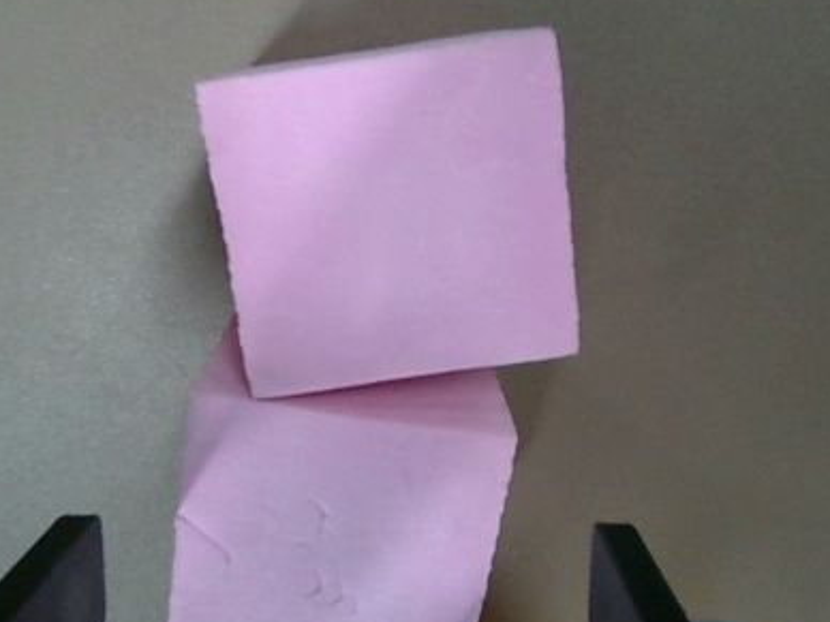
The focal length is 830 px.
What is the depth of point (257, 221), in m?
0.15
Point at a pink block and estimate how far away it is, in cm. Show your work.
Position in the image: (345, 539)
Opposite edges: (182, 492), (498, 537)
Apparent size = √((498 − 182)² + (537 − 492)²) = 319 px
Real size ≈ 6.3 cm
Depth = focal length × real size ÷ apparent size = 830 × 6.3 ÷ 319 = 16.4 cm
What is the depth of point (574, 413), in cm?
22.5
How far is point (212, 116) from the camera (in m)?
0.14
